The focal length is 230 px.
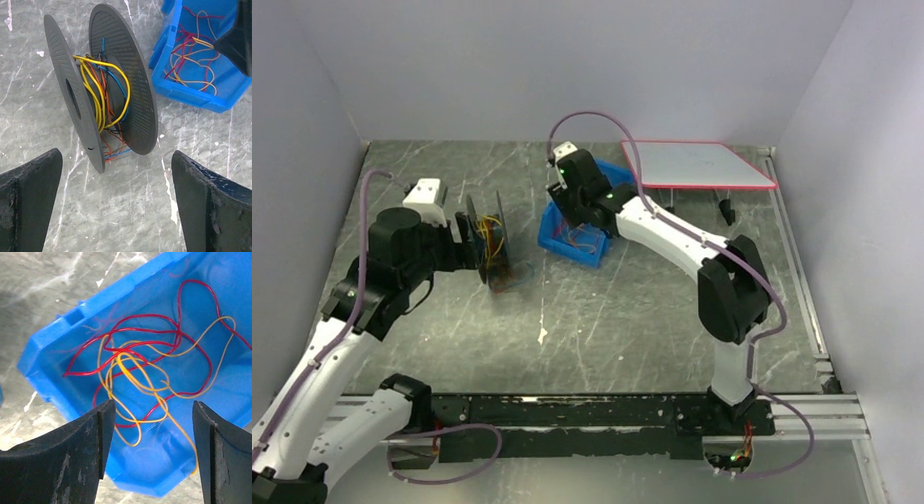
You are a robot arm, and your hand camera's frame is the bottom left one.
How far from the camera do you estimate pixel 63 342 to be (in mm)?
183

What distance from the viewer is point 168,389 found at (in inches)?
10.98

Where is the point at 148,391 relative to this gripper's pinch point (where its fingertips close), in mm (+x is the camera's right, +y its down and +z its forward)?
(10, -2, 130)

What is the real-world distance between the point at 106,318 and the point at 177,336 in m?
0.107

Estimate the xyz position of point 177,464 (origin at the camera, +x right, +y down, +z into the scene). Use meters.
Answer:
(0.042, 0.070, 0.181)

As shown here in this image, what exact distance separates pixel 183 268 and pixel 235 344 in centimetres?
13.1

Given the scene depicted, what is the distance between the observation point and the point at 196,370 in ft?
0.924

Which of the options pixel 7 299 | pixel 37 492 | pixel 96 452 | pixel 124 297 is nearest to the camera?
pixel 37 492

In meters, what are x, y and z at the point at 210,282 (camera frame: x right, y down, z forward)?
(0.102, -0.116, 0.262)

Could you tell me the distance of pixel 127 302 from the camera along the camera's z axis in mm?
197

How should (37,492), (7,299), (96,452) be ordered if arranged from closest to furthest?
(37,492) → (96,452) → (7,299)

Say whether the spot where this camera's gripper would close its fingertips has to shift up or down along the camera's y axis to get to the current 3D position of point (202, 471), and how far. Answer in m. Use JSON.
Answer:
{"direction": "down", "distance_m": 0.027}

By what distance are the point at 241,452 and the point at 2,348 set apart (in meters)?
0.269

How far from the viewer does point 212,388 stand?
0.864ft

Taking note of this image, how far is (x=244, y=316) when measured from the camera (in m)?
0.247

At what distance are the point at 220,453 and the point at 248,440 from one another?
0.036ft

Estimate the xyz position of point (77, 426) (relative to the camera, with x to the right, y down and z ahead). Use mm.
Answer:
(-19, 20, 99)

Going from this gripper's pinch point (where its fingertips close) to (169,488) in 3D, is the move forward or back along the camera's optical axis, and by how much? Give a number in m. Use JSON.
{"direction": "forward", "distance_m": 0.027}

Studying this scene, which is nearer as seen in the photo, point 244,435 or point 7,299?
point 244,435

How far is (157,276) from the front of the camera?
0.581 feet

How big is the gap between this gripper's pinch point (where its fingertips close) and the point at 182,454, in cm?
6.8

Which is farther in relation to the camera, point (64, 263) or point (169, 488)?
point (64, 263)

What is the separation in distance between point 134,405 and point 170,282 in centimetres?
14.5

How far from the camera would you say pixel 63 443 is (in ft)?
0.259

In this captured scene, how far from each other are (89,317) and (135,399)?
13.9cm

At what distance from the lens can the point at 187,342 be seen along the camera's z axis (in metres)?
0.278

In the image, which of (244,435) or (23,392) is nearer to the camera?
(244,435)
